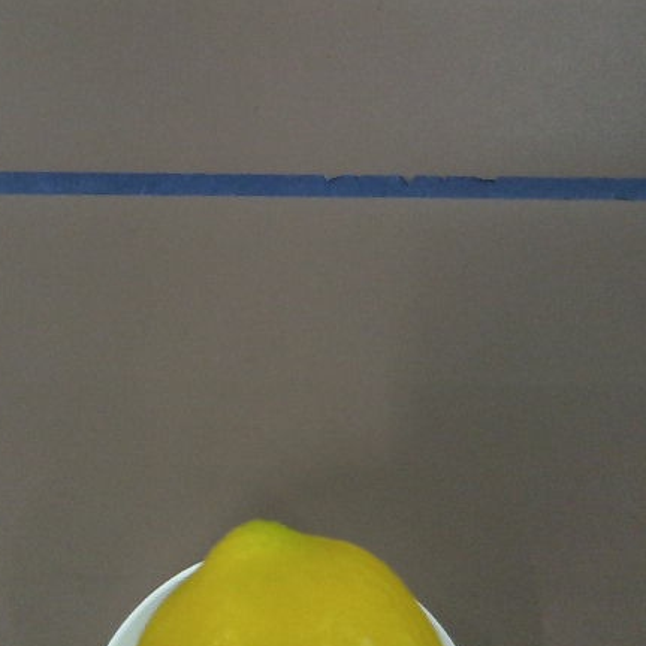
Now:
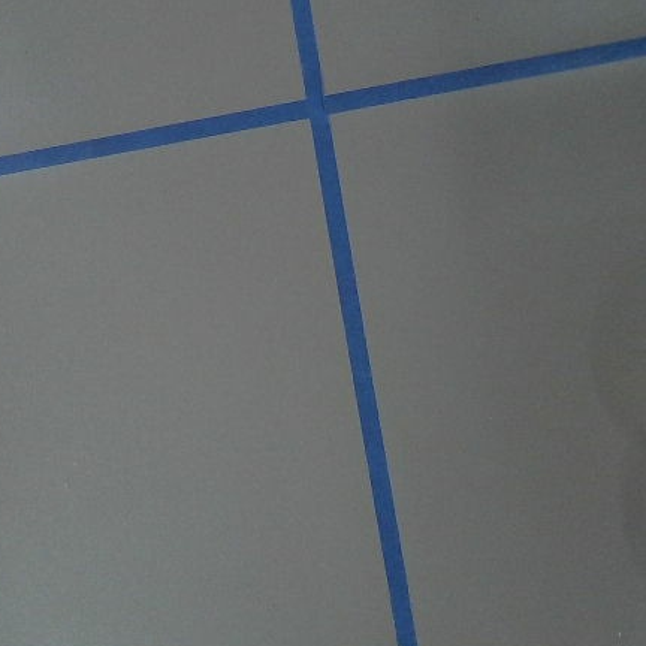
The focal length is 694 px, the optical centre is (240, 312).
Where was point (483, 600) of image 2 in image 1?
out of view
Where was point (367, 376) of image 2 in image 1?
out of view
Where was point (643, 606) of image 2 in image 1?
out of view
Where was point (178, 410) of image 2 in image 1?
out of view
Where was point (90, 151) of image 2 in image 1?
out of view
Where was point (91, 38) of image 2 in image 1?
out of view
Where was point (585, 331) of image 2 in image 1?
[11, 506]
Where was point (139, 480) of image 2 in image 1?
out of view
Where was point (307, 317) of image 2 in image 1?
out of view
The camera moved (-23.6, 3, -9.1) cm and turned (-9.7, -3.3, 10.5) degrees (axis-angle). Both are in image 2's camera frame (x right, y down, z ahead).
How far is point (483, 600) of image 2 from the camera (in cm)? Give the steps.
In image 1: out of view, so can't triangulate
Depth: about 36.3 cm
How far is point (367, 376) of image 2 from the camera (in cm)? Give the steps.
In image 1: out of view, so can't triangulate
Depth: about 36.6 cm
